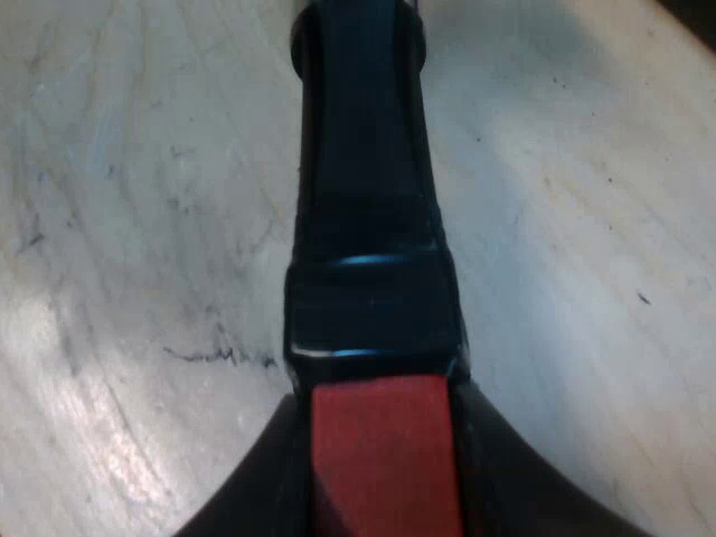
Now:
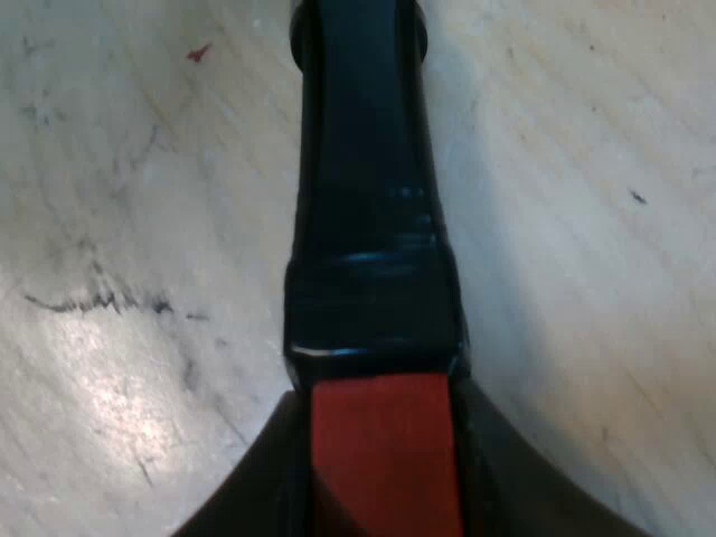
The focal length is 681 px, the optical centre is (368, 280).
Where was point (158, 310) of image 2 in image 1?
[266, 364]
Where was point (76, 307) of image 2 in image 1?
[203, 358]
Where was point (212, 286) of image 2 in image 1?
hidden
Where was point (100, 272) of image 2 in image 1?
[222, 332]
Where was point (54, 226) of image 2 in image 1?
[188, 294]
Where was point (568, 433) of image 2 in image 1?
[585, 481]
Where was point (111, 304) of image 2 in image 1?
[229, 358]
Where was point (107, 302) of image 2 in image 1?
[227, 356]
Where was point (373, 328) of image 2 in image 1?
moved
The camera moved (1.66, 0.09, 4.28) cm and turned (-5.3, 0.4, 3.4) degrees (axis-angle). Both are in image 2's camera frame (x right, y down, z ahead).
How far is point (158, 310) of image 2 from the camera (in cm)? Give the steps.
Match in image 1: (266, 364)
Lens distortion: small
Without the rotation = (266, 364) rotated by (5.3, -0.4, -3.4) degrees = (265, 307)
Parallax in x = 265 - 158 = 107 px
Pixels from centre = 265 - 368 = -103 px
Depth = (focal length * move right - pixels from centre * move ahead) / parallax = (681 * 1.66 - (-103) * 4.28) / 107 = (1130.46 - (-440.84)) / 107 = 1571.3 / 107 = 14.7 cm
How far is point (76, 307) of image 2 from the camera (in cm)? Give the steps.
Match in image 1: (203, 358)
Lens distortion: small
Without the rotation = (203, 358) rotated by (5.3, -0.4, -3.4) degrees = (202, 304)
Parallax in x = 202 - 76 = 126 px
Pixels from centre = 202 - 368 = -166 px
Depth = (focal length * move right - pixels from centre * move ahead) / parallax = (681 * 1.66 - (-166) * 4.28) / 126 = (1130.46 - (-710.48)) / 126 = 1840.94 / 126 = 14.6 cm
